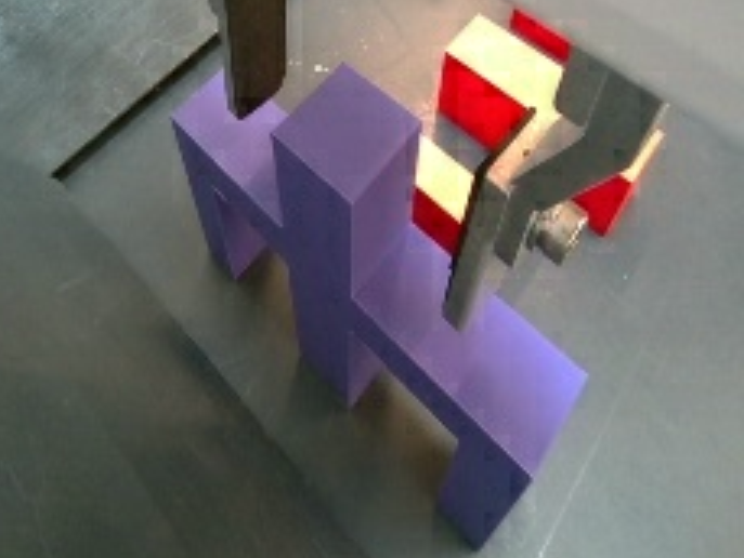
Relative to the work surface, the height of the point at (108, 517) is 67 mm.
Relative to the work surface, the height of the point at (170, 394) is 31 mm.
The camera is 201 mm above the work surface.
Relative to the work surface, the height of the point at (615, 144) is 135 mm.
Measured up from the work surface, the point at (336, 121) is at 100 mm.
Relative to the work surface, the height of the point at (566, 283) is 0 mm.
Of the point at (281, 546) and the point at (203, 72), the point at (203, 72) is lower.
